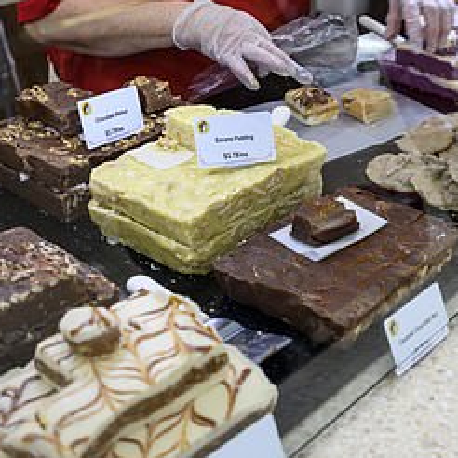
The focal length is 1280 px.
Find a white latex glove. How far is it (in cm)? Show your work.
Position in the image: (233, 43)
Edges: (179, 15), (309, 80)
Span in pixels = √((309 − 179)² + (80 − 15)²) = 145 px
Physical span ≈ 16.6 cm
Distance from the camera = focal length × physical span ÷ span in pixels = 1280 × 16.6 ÷ 145 = 146.5 cm
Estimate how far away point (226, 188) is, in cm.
132.6
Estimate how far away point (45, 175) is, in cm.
139.2
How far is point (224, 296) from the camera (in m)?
1.273
